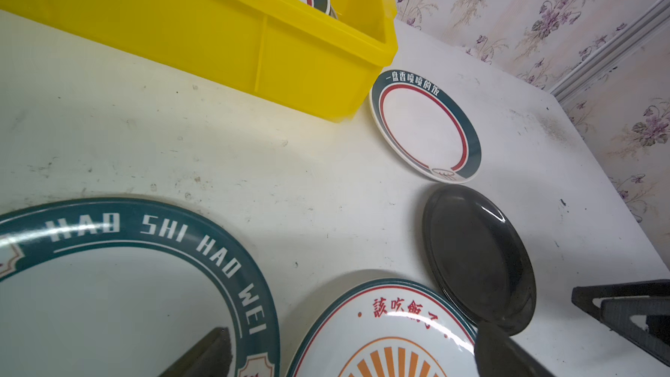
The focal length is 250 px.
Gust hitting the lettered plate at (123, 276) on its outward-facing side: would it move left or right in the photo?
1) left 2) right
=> 2) right
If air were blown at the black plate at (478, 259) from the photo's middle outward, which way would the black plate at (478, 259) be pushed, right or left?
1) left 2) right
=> 2) right
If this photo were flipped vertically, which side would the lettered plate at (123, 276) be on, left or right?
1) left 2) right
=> 1) left
